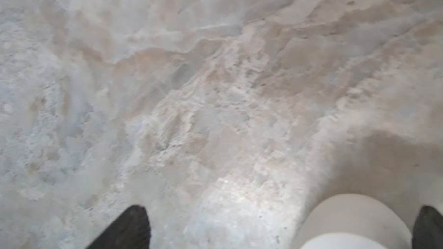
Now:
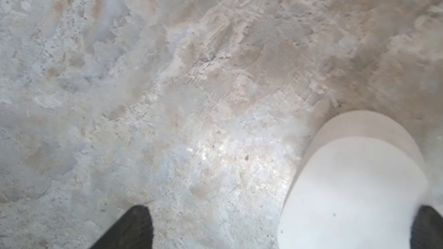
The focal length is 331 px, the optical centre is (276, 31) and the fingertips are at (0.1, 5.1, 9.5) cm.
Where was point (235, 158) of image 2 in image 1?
[199, 242]
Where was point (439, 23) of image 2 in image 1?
[359, 103]
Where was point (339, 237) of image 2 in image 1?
out of view
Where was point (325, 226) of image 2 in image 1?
out of view
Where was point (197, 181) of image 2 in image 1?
out of view
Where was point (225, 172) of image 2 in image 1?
out of view
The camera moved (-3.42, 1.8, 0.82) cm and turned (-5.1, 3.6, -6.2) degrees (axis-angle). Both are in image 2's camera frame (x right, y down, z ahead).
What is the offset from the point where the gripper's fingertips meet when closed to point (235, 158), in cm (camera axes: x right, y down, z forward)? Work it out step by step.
Same point in image 1: (199, 242)
Lens distortion: small
With the camera's turn undone = (199, 242) rotated by (5.1, -3.6, 6.2) degrees = (161, 196)
Parallax in x = 161 - 235 = -74 px
Pixels from centre = 161 - 276 = -115 px
Depth = (focal length × move right - pixels from centre × move ahead) / parallax = (331 × (-3.42) - (-115) × 0.82) / (-74) = (-1132.02 - (-94.3)) / (-74) = -1037.72 / (-74) = 14.0 cm
Right of the camera ≈ -1.7 cm
Down from the camera ≈ 5.0 cm
From the fingertips = (right, down, depth) - fingertips = (-1.7, 5.0, 14.0) - (0.1, 5.1, 9.5) = (-1.8, -0.1, 4.5) cm
Between the fingers? no
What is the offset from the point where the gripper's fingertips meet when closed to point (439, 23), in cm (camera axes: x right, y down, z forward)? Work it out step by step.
Same point in image 1: (359, 103)
Lens distortion: small
With the camera's turn undone = (359, 103) rotated by (5.1, -3.6, 6.2) degrees = (330, 79)
Parallax in x = 330 - 439 = -109 px
Pixels from centre = 330 - 276 = 54 px
Depth = (focal length × move right - pixels from centre × move ahead) / parallax = (331 × (-3.42) - 54 × 0.82) / (-109) = (-1132.02 - 44.28) / (-109) = -1176.3 / (-109) = 10.8 cm
Right of the camera = (x - centre x) × depth / focal length = (439 - 276) × 10.8 / 331 = 5.3 cm
Down from the camera = (y - centre y) × depth / focal length = (23 - 31) × 10.8 / 331 = -0.3 cm
From the fingertips = (right, down, depth) - fingertips = (5.3, -0.3, 10.8) - (0.1, 5.1, 9.5) = (5.2, -5.4, 1.3) cm
Between the fingers? no
